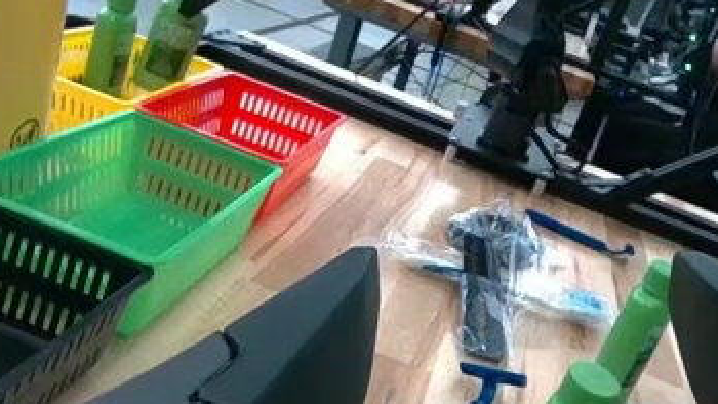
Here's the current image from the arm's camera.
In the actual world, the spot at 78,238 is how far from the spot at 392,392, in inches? 7.1in
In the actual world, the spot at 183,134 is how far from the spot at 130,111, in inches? 1.4in
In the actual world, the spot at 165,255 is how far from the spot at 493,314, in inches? 9.4in
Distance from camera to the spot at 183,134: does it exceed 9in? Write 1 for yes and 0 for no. 1
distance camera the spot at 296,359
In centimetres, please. 7.2cm
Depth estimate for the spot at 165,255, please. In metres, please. 0.340m
